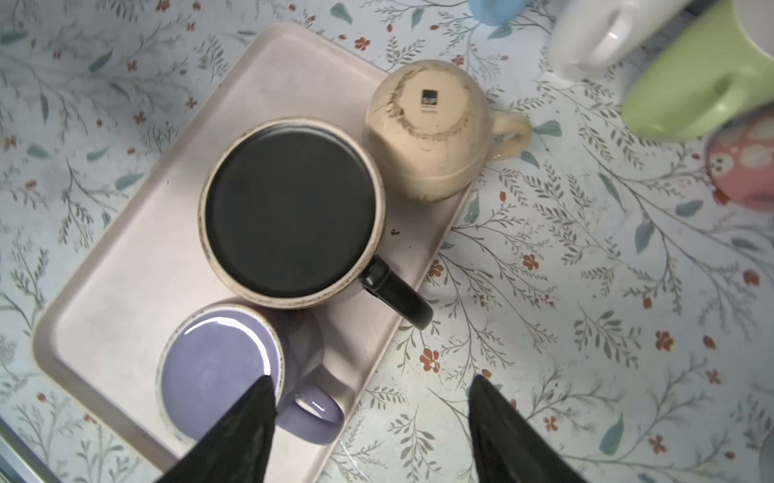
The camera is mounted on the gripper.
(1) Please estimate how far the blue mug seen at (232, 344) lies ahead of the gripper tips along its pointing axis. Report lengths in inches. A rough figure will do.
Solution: 2
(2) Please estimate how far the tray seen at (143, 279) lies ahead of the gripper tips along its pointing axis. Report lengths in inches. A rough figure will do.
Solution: 6
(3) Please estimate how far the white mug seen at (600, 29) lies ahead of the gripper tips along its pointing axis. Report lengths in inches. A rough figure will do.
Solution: 8
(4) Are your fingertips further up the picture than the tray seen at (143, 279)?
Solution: No.
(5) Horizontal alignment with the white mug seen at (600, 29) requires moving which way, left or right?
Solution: right
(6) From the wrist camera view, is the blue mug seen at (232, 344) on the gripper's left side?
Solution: Yes.
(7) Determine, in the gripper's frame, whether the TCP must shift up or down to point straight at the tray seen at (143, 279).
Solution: down
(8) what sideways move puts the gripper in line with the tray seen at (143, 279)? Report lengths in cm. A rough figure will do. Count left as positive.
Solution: 21
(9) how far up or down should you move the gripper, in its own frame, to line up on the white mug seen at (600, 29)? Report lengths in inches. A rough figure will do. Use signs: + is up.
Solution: 5
